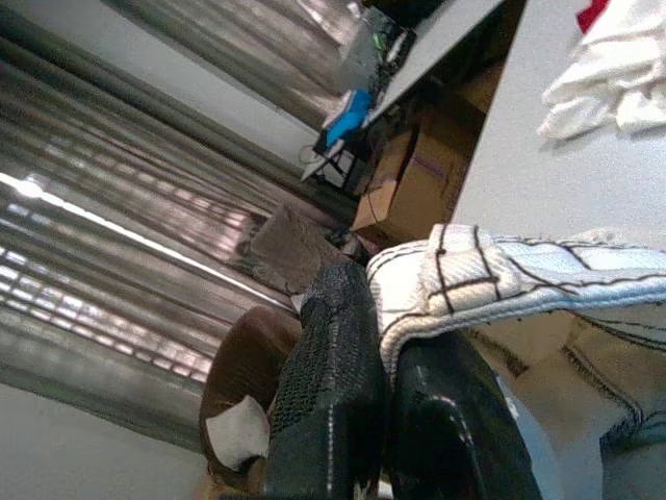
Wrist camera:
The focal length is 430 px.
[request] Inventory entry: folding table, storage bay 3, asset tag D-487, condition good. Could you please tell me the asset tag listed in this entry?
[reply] The asset tag is D-487.
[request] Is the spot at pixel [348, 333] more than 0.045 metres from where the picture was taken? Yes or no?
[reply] yes
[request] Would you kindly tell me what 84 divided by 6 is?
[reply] It is 14.
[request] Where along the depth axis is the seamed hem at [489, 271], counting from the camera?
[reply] Roughly 0.065 metres.
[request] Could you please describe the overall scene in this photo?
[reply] The photo shows a tilted view of an indoor room, with a dark gripper holding a piece of light fabric with dark stitching beside a pale table. More white cloth lies on the table, and cardboard boxes and assorted items sit in the background. Long curtains cover the windows along one side.
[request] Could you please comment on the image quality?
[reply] Rather grainy and slightly soft.
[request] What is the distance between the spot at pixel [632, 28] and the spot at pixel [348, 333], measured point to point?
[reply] Just about 0.532 metres.
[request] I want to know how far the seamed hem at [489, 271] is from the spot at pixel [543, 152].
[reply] I get 0.562 metres.
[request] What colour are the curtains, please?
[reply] The curtains are grey.
